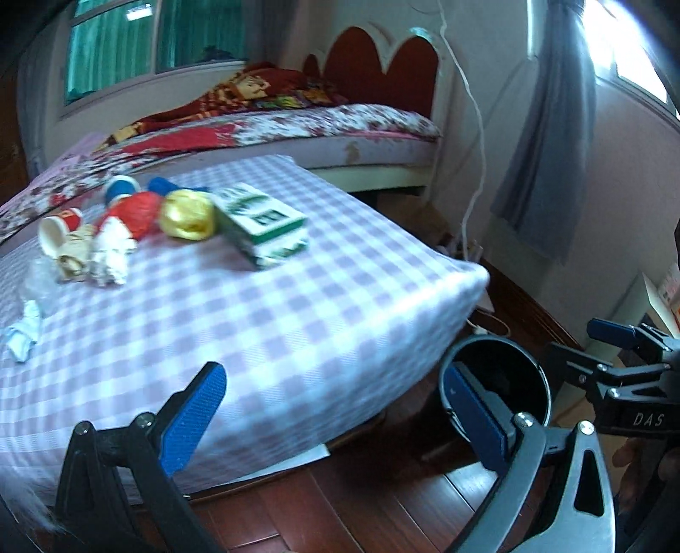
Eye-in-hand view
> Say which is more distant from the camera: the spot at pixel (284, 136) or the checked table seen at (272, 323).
the spot at pixel (284, 136)
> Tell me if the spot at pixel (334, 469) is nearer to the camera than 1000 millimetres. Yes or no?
yes
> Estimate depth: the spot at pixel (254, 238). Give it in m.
~0.200 metres
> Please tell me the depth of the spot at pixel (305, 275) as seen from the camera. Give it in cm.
~21.7 centimetres
